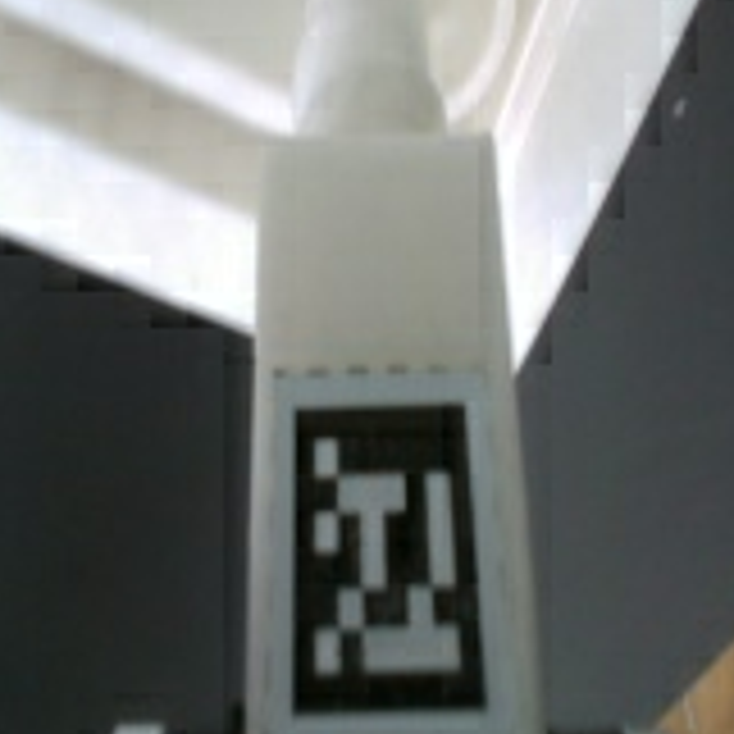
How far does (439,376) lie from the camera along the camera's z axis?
0.079 meters

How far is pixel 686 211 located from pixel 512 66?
7.8 cm

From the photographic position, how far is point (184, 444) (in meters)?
0.231

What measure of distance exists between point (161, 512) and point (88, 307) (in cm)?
5.9

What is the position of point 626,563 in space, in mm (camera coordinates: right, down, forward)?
(93, 40, 262)

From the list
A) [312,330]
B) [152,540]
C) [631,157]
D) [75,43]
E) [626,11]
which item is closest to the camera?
[312,330]

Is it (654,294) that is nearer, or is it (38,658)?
(654,294)

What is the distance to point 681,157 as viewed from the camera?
0.599 ft

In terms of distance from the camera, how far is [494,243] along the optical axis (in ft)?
0.277

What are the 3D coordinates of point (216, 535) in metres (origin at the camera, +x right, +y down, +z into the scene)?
(-0.054, 0.034, 0.254)

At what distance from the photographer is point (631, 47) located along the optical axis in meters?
0.134

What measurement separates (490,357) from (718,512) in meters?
0.201

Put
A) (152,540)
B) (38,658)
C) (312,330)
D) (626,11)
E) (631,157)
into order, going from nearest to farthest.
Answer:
(312,330) → (626,11) → (631,157) → (152,540) → (38,658)

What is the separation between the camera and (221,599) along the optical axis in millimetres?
274

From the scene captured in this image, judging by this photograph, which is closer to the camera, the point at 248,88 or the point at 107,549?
the point at 248,88

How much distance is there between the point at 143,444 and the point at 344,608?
0.173m

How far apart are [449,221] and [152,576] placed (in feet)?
0.689

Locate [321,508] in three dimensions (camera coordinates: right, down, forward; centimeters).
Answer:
(-0.5, 0.8, 7.5)

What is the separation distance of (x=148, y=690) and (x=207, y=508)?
0.087 metres

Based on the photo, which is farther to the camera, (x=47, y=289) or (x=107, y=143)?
(x=47, y=289)

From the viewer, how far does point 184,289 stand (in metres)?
0.165

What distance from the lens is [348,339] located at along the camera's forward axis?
0.080 metres

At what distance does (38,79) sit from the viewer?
0.148 meters
